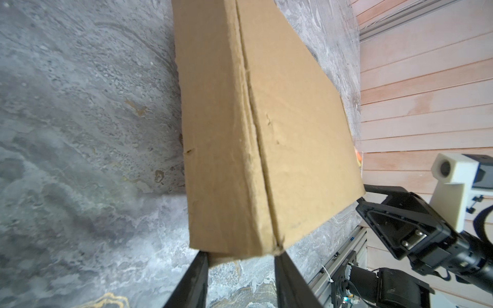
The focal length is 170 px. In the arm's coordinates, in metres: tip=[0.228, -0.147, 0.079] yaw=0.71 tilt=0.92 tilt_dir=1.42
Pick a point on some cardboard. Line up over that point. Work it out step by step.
Cardboard: at (273, 176)
Spot straight below the gripper: (180, 230)
Offset right in the picture: about -0.007 m, after correcting for the viewing angle (in raw pixels, the point is right of the landing spot)
Offset up in the picture: about 0.041 m
Picture right, in the arm's axes = (cos(yaw), sin(yaw)) = (cos(0.71), sin(0.71)) = (0.758, 0.652)
Picture up, in the arm's axes = (-sin(yaw), cos(yaw)) = (-0.652, 0.758)
Move = offset right * picture right + offset up * picture up = -0.007 * (0.758, 0.652) + 0.041 * (-0.652, 0.758) = (-0.032, 0.027) m
New position = tip + move = (0.228, -0.147) + (-0.032, 0.027) = (0.196, -0.120) m
Length of the move = sqrt((-0.032)^2 + 0.027^2) = 0.042 m
Lined up to begin with (within 0.02 m)? 0.042 >= 0.02, so no
